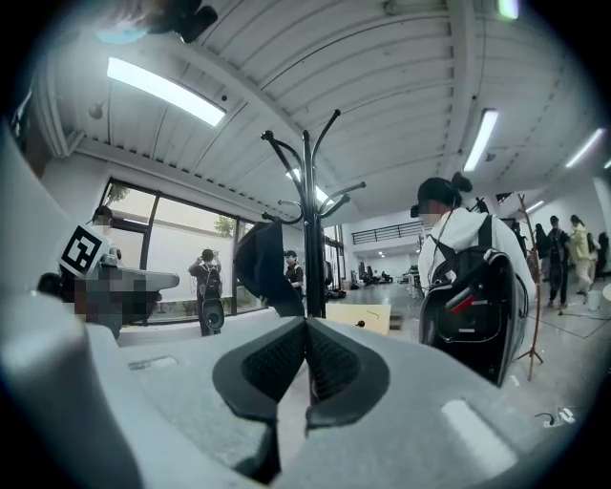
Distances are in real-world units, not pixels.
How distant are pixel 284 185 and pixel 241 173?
818 millimetres

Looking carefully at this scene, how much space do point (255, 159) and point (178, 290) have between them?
2.545 m

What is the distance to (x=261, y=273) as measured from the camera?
301 millimetres

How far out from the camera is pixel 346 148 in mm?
1767

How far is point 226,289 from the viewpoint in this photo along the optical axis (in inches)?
106.99

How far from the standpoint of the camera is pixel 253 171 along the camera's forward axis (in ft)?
7.029

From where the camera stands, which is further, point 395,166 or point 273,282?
point 395,166

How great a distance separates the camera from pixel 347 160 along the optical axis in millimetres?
2001

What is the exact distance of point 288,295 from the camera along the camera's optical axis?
0.992 ft

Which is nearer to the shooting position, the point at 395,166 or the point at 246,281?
the point at 246,281

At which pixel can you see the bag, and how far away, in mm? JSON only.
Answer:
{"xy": [263, 268], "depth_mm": 302}

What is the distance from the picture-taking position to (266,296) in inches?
11.91

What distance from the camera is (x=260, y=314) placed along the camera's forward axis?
2988 mm

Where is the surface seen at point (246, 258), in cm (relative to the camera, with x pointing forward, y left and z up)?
(31.2, 13.9, -2.8)

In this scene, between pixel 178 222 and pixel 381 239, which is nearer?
pixel 178 222

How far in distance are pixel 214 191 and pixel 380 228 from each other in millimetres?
5038

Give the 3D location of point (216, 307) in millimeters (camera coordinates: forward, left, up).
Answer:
(1627, 1203, -802)

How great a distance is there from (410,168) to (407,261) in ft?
11.910
